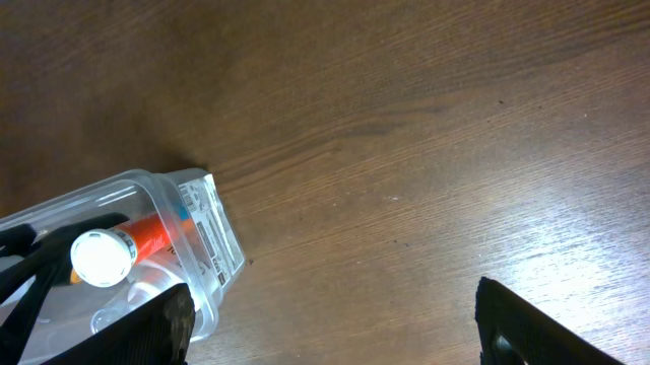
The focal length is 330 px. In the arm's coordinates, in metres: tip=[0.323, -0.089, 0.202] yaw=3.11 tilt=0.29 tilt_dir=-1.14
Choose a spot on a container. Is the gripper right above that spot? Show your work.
Container: at (201, 262)
Going straight down, the gripper lands at: (353, 181)
Offset right in the picture ≈ -0.111 m
Offset up in the picture ≈ -0.054 m
Picture right, in the arm's axes = (cos(yaw), sin(yaw)) = (cos(3.11), sin(3.11)) = (-1.000, 0.032)
Picture up, in the arm's axes = (-sin(yaw), cos(yaw)) = (-0.032, -1.000)
Move = offset right × picture right + offset up × picture up = -0.111 × (-1.000, 0.032) + (-0.054) × (-0.032, -1.000) = (0.113, 0.050) m
New position = tip + move = (0.323, -0.089) + (0.113, 0.050) = (0.436, -0.039) m
Length of the move = √(0.113² + 0.050²) = 0.124 m
Lined up (within 0.02 m)? 0.124 ≥ 0.02, so no
